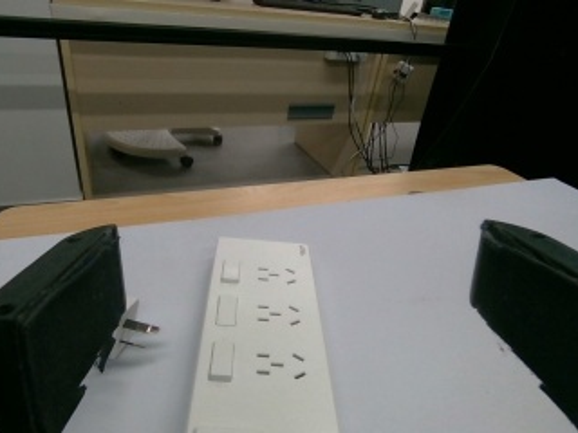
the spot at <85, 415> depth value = 22 cm
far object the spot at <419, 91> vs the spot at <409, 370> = the spot at <419, 91>
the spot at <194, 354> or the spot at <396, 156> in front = the spot at <194, 354>
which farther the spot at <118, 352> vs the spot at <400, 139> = the spot at <400, 139>
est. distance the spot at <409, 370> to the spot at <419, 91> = 172 cm
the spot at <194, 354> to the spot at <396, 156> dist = 184 cm
